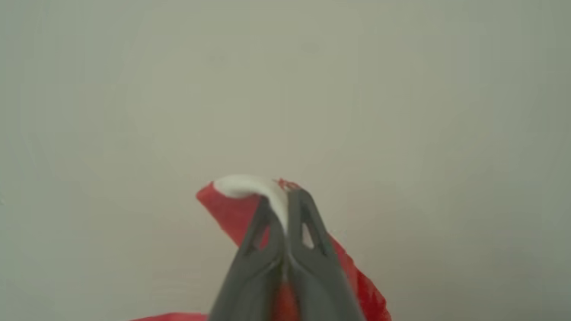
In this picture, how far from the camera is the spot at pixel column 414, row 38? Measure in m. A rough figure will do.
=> 0.22 meters
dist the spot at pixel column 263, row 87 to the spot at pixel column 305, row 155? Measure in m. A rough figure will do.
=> 0.05 meters
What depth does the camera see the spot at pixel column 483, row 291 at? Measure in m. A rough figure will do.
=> 0.27 meters
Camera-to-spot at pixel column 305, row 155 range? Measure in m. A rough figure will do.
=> 0.26 meters
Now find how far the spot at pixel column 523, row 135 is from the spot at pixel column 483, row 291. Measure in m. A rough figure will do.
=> 0.12 meters
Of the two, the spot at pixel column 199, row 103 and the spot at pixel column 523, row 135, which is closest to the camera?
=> the spot at pixel column 523, row 135
